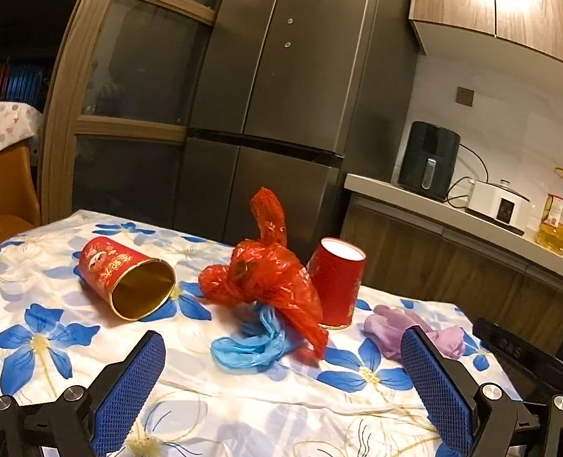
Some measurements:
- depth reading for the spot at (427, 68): 119.2 cm
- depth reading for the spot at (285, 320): 24.2 cm
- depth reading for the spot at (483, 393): 5.8 cm
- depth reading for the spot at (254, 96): 94.5 cm
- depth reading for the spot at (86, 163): 92.0 cm
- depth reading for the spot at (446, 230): 76.3 cm
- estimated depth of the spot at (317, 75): 80.5 cm
